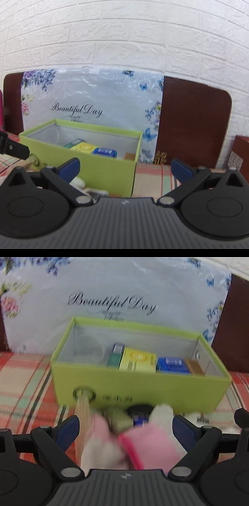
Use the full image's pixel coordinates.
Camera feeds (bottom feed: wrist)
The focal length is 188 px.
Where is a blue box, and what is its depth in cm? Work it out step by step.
Position in the image: (172, 365)
Edges: (156, 364), (188, 366)
Apparent size = √((188 - 156)² + (366 - 364)²) = 32 px
Real size ≈ 6.0 cm
Depth = focal length × real size / apparent size = 188 × 6.0 / 32 = 35.2 cm
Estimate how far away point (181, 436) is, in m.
0.120
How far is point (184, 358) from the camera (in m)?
0.426
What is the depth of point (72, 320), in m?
0.347
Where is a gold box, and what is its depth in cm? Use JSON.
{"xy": [194, 366], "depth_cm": 37.6}
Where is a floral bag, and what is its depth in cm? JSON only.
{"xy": [113, 302], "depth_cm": 35.0}
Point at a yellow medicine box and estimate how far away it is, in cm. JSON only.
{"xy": [137, 360], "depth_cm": 35.7}
